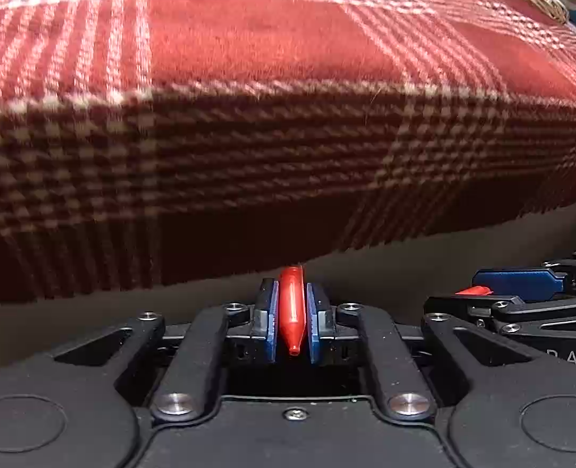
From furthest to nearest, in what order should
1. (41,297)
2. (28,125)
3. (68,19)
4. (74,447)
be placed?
(41,297) → (68,19) → (28,125) → (74,447)

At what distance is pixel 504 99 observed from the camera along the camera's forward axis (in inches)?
8.28

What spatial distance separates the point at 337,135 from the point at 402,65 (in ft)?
0.181

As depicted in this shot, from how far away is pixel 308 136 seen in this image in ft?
0.595

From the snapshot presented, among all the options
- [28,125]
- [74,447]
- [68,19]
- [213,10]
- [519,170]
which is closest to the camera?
[74,447]

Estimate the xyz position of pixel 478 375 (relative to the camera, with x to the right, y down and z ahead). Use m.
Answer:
(0.036, 0.028, 0.066)

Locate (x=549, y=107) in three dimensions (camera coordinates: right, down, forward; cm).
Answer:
(18.9, -8.7, 23.0)

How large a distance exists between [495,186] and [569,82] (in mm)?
121

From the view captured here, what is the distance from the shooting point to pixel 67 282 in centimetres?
21.2

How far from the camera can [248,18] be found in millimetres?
186

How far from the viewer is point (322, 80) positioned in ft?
0.554

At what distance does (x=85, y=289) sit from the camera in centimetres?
22.4

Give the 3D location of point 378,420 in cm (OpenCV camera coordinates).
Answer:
(1.4, 3.1, 5.9)

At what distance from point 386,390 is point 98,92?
14.2 cm

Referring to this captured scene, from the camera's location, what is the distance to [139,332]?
0.089 metres

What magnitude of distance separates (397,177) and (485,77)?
8.5cm

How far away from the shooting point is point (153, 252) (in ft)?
0.712

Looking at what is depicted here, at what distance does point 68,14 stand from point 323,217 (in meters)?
0.189

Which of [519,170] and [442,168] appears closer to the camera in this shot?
[442,168]

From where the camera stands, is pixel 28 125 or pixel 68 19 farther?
pixel 68 19

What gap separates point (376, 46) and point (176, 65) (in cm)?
11.1

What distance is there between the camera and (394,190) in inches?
9.66

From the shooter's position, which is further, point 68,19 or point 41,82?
point 68,19
